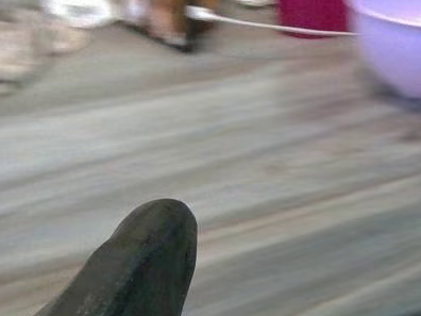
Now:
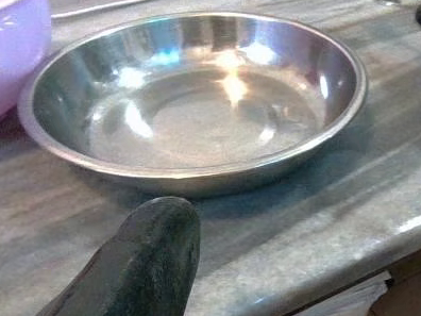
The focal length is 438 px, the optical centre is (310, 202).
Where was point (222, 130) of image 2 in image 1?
out of view
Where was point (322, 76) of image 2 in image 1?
out of view
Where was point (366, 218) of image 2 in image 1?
out of view
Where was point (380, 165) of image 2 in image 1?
out of view
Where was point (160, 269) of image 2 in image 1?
on the gripper
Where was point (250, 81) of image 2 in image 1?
out of view
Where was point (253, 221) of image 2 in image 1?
out of view
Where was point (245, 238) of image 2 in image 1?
out of view
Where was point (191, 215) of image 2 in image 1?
on the gripper
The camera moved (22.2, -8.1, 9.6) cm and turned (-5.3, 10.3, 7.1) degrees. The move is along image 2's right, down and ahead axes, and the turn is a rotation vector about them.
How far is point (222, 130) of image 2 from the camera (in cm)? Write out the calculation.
Match in image 1: out of view, so can't triangulate
Depth by eye ≈ 23.4 cm
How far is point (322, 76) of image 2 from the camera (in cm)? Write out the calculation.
Match in image 1: out of view, so can't triangulate
Depth by eye ≈ 24.8 cm
